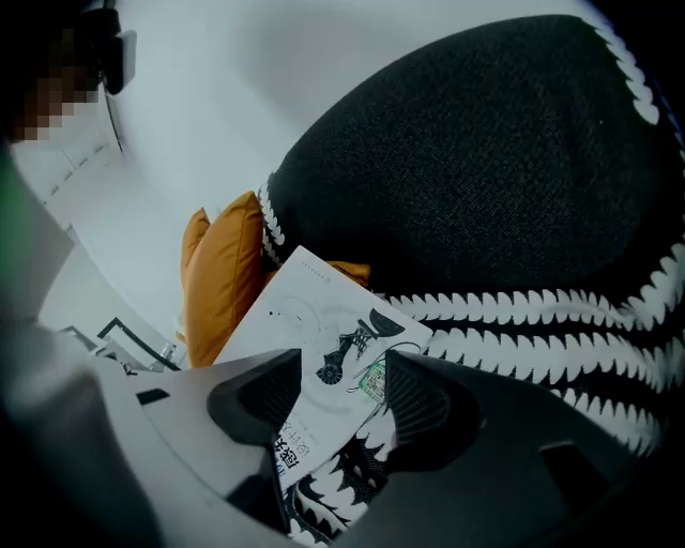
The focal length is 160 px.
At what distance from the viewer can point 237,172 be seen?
38.9 cm

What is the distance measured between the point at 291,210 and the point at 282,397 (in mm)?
273

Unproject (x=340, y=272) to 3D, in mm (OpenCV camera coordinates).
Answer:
(-2, 1, 196)

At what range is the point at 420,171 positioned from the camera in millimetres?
138

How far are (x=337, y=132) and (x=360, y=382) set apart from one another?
0.945ft

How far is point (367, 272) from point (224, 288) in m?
0.212

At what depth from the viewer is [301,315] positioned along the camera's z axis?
18.5 cm

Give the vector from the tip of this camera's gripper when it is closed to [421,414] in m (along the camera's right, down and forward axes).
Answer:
(0.045, 0.016, -0.048)

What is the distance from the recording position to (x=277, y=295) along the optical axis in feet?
0.660

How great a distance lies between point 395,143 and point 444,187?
6.8 centimetres

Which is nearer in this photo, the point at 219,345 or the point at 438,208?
the point at 438,208

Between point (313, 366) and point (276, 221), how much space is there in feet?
0.874

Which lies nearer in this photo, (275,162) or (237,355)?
(237,355)

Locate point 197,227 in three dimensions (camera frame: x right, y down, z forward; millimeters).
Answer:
(-646, -199, 567)

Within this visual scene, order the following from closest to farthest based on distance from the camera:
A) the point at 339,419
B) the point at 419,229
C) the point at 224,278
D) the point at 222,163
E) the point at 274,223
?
the point at 339,419, the point at 419,229, the point at 224,278, the point at 274,223, the point at 222,163

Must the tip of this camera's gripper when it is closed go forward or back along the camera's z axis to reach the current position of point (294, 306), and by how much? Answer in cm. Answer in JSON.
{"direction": "forward", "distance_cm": 8.4}

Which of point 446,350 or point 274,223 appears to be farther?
point 274,223

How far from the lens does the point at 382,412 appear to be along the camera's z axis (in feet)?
0.369

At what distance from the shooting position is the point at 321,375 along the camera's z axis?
0.493 ft

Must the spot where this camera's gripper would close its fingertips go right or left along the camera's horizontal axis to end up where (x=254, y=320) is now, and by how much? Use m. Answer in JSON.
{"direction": "left", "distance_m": 0.111}

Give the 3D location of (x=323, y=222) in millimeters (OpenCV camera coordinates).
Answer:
(-28, -76, 240)

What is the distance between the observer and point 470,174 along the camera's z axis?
0.110m

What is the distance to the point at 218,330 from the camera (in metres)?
0.200

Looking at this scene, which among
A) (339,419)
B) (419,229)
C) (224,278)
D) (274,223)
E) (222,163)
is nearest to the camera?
(339,419)

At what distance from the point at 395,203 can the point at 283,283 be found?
0.169 metres

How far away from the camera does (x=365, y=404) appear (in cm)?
12.3

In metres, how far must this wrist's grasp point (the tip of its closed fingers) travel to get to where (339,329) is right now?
0.063
